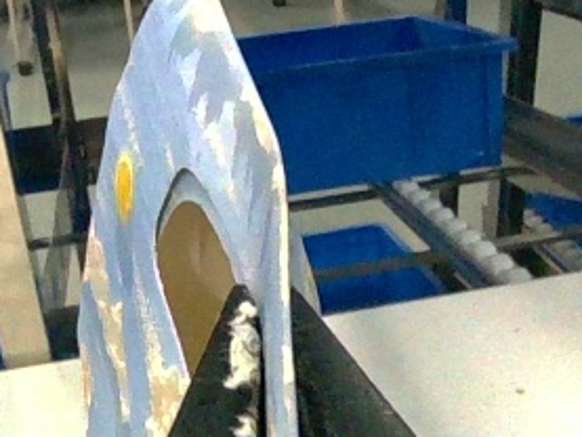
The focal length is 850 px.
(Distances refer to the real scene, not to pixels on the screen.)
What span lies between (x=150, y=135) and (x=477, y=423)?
50.8 cm

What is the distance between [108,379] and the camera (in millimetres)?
177

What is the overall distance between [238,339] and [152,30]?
0.071 meters

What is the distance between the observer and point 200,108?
0.118 m

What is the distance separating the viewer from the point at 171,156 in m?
0.133

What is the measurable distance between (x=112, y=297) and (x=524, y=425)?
0.486 m

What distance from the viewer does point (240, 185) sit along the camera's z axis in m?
0.104

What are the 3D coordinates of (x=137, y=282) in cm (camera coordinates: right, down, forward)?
(-2.8, 1.1, 15.4)

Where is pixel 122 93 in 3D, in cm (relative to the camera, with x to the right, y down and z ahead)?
(-3.2, -2.4, 15.6)

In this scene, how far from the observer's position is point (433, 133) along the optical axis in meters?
1.138

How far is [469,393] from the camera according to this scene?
24.68 inches

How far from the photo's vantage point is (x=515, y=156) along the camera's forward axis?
123.5 cm

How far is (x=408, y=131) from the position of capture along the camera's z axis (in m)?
1.130

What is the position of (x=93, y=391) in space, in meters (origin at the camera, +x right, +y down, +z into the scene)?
(-0.045, 0.039, 0.191)

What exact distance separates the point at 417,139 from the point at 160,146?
102.2 centimetres

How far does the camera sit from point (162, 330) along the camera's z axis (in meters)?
0.144

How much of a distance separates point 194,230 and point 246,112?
0.102 feet
